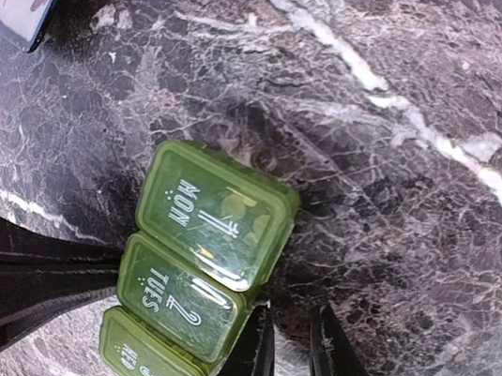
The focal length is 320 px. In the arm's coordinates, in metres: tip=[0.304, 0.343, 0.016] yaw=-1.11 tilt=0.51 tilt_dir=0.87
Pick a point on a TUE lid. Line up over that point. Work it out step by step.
TUE lid: pixel (194, 311)
Spot straight below the gripper: (295, 312)
Offset right in the picture ≈ -0.023 m
Offset up in the picture ≈ 0.009 m
Picture right, in the arm's axes = (cos(yaw), sin(yaw)) = (cos(-1.11), sin(-1.11)) = (0.445, -0.896)
Picture up, in the arm's axes = (-sin(yaw), cos(yaw)) = (0.896, 0.445)
Move = offset right · picture right + offset up · picture up = -0.023 · (0.445, -0.896) + 0.009 · (0.896, 0.445) = (-0.002, 0.025) m
Target = tip + move = (0.304, 0.343) + (-0.002, 0.025) = (0.302, 0.368) m
Distance to move = √((-0.002)² + 0.025²) = 0.025 m
Already lined up (within 0.02 m)? 0.025 ≥ 0.02, so no
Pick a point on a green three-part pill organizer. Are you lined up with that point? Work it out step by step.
Green three-part pill organizer: pixel (216, 220)
Spot straight below the gripper: (295, 312)
Offset right in the picture ≈ -0.014 m
Offset up in the picture ≈ 0.036 m
Picture right, in the arm's axes = (cos(yaw), sin(yaw)) = (cos(-1.11), sin(-1.11)) = (0.445, -0.896)
Picture up, in the arm's axes = (-sin(yaw), cos(yaw)) = (0.896, 0.445)
Move = offset right · picture right + offset up · picture up = -0.014 · (0.445, -0.896) + 0.036 · (0.896, 0.445) = (0.026, 0.029) m
Target = tip + move = (0.304, 0.343) + (0.026, 0.029) = (0.330, 0.372) m
Distance to move = √(0.026² + 0.029²) = 0.039 m
Lined up (within 0.02 m)? 0.039 ≥ 0.02, so no
